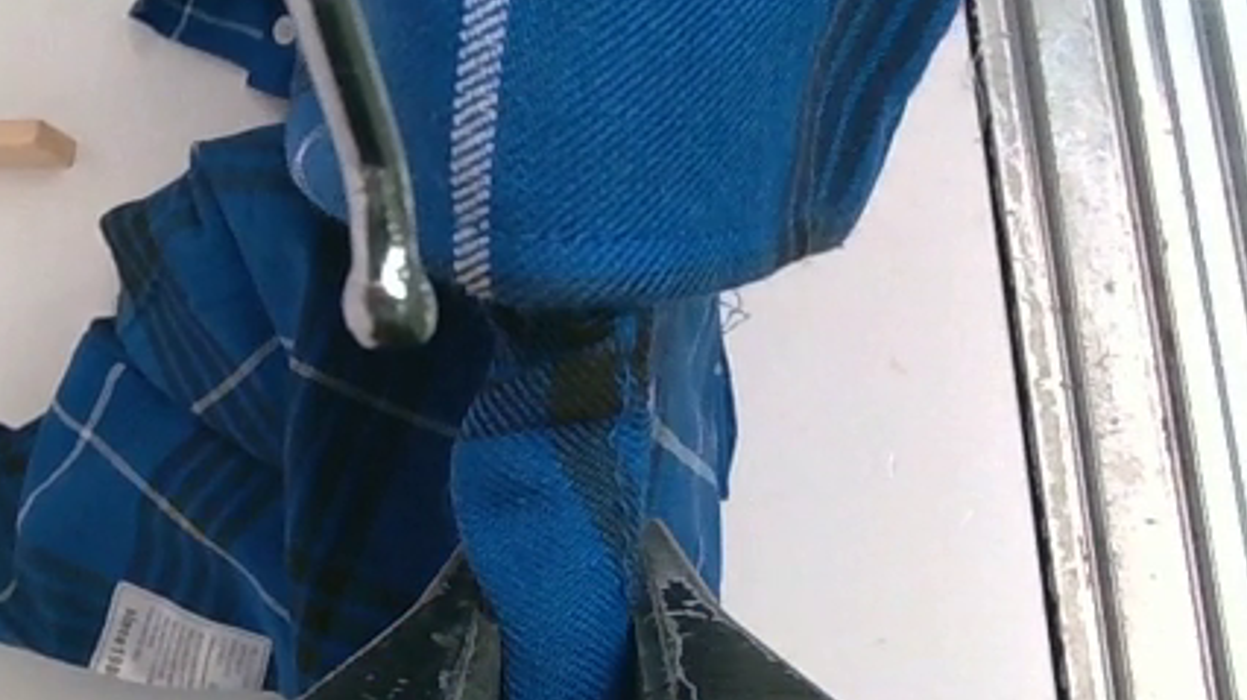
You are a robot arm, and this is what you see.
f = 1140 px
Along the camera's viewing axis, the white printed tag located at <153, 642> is 392 mm out.
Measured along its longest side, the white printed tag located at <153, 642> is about 57 mm.
